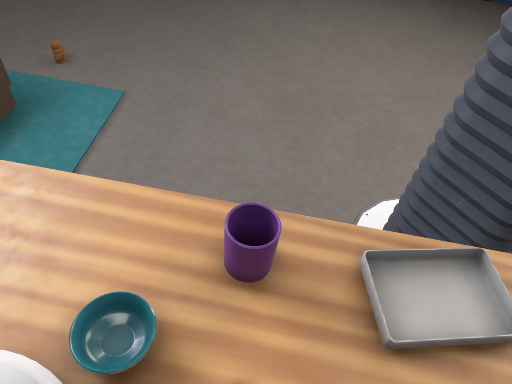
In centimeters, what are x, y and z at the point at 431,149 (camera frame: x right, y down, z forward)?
(44.8, -10.9, 102.9)

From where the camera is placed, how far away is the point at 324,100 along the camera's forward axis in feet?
7.910

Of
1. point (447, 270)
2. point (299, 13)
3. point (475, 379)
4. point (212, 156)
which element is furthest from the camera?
point (299, 13)

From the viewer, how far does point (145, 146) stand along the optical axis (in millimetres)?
2013

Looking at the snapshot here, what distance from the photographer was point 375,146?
7.145ft

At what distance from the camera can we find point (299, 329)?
1.786 ft

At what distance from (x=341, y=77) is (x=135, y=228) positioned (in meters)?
2.246

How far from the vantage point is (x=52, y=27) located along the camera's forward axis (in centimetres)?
266.2

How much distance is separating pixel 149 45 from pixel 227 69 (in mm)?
557

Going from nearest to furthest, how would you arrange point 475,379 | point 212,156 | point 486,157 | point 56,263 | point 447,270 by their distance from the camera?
point 475,379
point 56,263
point 447,270
point 486,157
point 212,156

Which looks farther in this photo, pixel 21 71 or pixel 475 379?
pixel 21 71

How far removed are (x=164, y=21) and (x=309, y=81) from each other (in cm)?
115.7

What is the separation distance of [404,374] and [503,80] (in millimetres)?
609

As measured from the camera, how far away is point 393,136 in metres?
2.248

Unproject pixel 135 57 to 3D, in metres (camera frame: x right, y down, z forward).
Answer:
(-0.754, -0.842, 2.522)

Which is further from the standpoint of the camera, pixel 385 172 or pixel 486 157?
pixel 385 172

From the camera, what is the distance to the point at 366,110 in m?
2.385

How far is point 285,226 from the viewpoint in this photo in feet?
2.151

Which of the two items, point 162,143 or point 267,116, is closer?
point 162,143

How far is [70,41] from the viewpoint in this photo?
2572 millimetres

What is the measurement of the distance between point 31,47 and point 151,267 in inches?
97.63

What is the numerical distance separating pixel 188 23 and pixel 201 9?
0.798ft

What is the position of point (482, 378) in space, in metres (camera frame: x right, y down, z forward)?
(0.295, 0.243, 0.524)
